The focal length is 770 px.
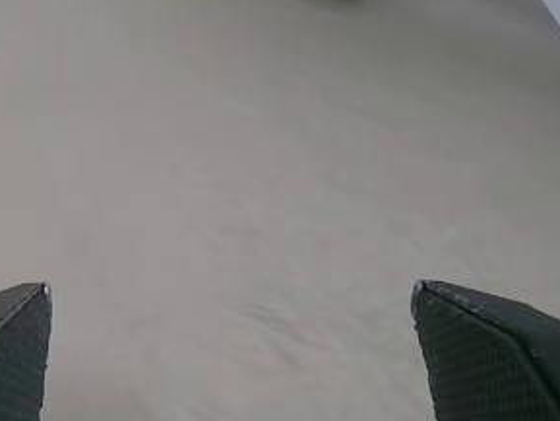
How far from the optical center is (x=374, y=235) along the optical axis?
28.3cm

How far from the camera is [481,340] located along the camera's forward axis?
0.286 ft

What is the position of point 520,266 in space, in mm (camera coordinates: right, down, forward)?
(88, 21, 298)

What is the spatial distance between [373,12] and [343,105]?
0.100 m

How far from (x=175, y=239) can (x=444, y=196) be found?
122 millimetres

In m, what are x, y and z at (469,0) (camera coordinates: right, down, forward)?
(0.109, -0.123, 0.474)

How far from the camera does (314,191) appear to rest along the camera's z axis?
290 millimetres

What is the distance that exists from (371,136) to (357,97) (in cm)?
3.2

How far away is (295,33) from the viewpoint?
38.6 cm

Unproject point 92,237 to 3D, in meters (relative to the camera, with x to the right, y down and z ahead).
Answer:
(-0.059, 0.008, 0.234)

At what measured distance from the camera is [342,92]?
358 millimetres

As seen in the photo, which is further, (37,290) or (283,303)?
(283,303)

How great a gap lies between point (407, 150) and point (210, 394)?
6.53 inches

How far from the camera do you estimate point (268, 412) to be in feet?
0.687

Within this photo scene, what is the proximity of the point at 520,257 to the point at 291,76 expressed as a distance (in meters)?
0.126

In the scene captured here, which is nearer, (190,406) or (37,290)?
(37,290)

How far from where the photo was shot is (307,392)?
0.719 feet

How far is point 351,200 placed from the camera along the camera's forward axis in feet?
0.964

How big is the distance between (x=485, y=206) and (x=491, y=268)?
39 mm

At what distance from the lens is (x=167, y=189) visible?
0.263 meters
